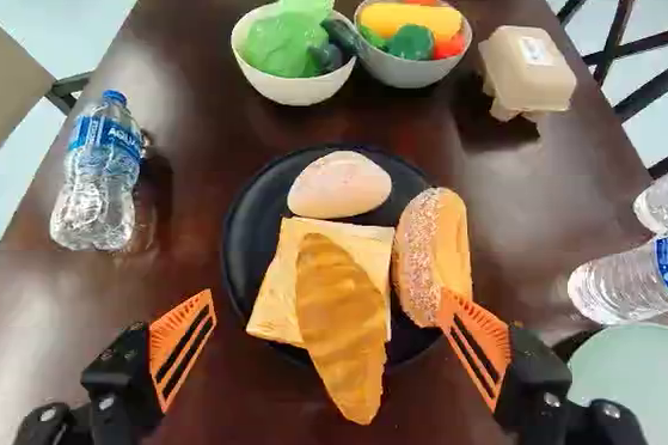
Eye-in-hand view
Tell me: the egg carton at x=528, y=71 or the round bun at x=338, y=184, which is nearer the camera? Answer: the round bun
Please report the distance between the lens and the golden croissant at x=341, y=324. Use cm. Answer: around 20 centimetres
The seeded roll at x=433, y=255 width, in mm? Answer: around 68 millimetres
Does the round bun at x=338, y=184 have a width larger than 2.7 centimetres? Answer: yep
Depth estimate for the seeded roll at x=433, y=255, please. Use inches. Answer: around 10 inches
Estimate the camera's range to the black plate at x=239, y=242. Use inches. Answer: around 12 inches
